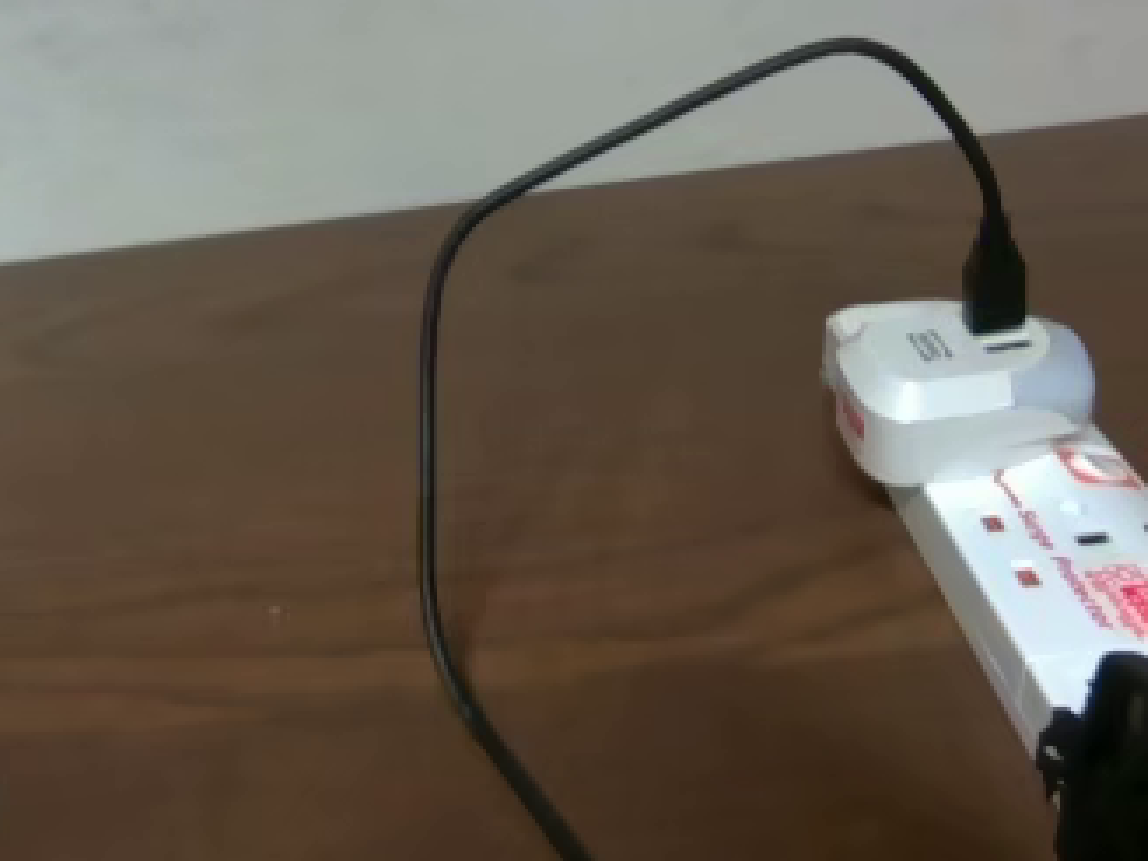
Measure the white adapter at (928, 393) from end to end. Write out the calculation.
Real size ≈ 6.8 cm
Opposite edges: (838, 393), (1090, 393)
Size in the image = 1090 - 838 = 252 px
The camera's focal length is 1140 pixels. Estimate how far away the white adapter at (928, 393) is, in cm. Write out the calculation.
Depth = focal length * real size / size in the image = 1140 * 6.8 / 252 = 30.8 cm
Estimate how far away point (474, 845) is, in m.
0.28
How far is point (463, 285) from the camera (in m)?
0.53
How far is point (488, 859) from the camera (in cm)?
27.3
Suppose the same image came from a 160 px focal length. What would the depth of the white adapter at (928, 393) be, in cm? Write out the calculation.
Depth = focal length * real size / size in the image = 160 * 6.8 / 252 = 4.3 cm
